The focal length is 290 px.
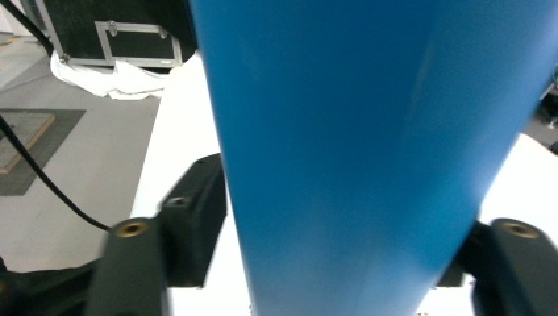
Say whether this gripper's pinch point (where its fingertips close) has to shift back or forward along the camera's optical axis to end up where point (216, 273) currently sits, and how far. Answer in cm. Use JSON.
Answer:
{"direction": "forward", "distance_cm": 11.7}

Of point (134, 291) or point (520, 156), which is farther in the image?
point (520, 156)

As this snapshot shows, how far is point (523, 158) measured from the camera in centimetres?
39.2

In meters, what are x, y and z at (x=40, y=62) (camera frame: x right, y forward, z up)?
(-1.659, 1.975, 0.660)

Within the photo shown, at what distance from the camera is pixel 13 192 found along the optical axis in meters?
1.10

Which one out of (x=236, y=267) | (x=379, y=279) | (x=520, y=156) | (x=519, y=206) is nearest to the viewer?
(x=379, y=279)

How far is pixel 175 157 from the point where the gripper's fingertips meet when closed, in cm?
25.4

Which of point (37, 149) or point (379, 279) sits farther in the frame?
point (37, 149)

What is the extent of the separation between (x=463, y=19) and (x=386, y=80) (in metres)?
0.01

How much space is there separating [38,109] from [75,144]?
0.43 meters

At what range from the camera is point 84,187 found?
3.807 feet

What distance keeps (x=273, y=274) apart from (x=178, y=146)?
12.08 inches

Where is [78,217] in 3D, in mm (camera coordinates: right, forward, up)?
(-741, 1050, -224)

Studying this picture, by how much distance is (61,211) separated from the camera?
106.2cm

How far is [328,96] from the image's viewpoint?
38 mm

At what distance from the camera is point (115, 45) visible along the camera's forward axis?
1.74m

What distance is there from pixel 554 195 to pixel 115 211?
1221 millimetres

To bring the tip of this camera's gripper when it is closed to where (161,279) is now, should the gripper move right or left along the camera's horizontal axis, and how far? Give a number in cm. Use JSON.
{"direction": "left", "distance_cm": 3.1}

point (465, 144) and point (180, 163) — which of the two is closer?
point (465, 144)

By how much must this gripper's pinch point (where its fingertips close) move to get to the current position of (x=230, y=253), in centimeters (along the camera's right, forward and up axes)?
(-4.9, 13.1, -7.5)

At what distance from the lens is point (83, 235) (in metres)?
1.00

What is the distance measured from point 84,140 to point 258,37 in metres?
1.65

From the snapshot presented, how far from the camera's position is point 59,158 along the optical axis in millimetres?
1272

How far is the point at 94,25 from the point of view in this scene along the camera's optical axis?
1658 mm

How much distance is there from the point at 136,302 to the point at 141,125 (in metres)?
1.63

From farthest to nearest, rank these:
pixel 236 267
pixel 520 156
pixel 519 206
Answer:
pixel 520 156 → pixel 519 206 → pixel 236 267

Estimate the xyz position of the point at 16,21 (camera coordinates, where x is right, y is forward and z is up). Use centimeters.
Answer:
(-201.3, 219.1, 104.2)
